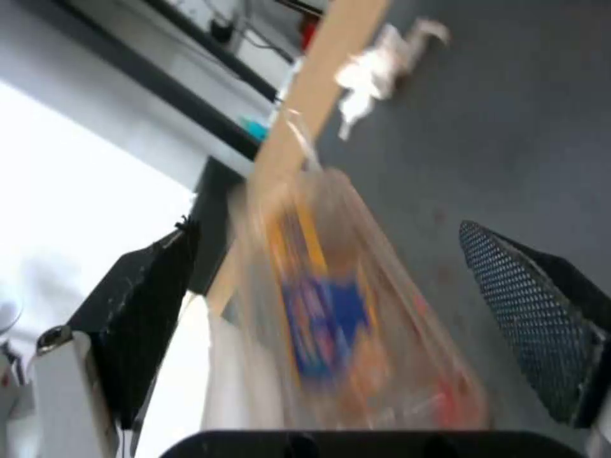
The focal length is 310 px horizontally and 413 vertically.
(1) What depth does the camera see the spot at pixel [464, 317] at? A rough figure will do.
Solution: around 0.19 m
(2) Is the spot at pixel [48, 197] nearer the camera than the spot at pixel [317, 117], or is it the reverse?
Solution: the spot at pixel [317, 117]
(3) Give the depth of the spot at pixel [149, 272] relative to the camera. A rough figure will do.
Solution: around 0.09 m
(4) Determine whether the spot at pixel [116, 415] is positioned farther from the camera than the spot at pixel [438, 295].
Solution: no
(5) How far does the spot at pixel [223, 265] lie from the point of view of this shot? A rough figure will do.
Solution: around 0.69 m
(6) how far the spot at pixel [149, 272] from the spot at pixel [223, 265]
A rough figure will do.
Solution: around 0.63 m
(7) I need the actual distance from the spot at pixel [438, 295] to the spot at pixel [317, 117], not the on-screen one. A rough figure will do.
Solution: around 0.35 m
